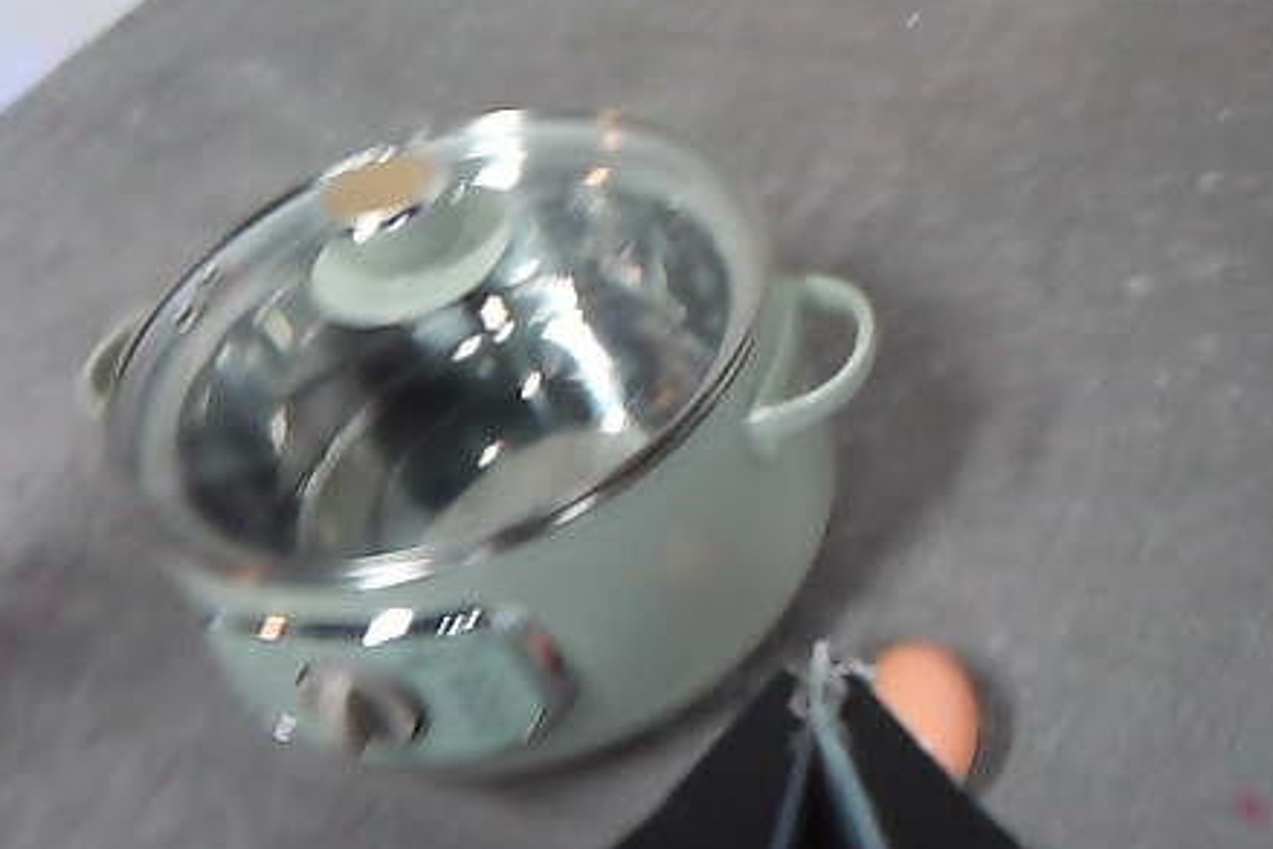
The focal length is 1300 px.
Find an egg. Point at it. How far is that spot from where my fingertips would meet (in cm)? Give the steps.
Where the fingertips would meet: pixel (828, 697), depth ≈ 13.4 cm
Egg: pixel (932, 702), depth ≈ 43.8 cm
Forward = object depth − fingertip depth = 43.8 − 13.4 = 30.4 cm
Right of the fingertips ≈ 3.5 cm
Down from the fingertips ≈ 6.1 cm
Distance = √(forward² + right² + down²) = √(30.4² + 3.5² + 6.1²) = 31.2 cm
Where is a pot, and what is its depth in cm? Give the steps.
Pixel: (662, 549)
Opposite edges: (201, 609), (799, 276)
Size in pixels = √((799 − 201)² + (609 − 276)²) = 684 px
Real size ≈ 22.2 cm
Distance from the camera = focal length × real size / size in pixels = 1300 × 22.2 / 684 = 42.2 cm
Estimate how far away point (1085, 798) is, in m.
0.45
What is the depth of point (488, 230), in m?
0.44
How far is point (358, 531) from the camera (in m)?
0.52
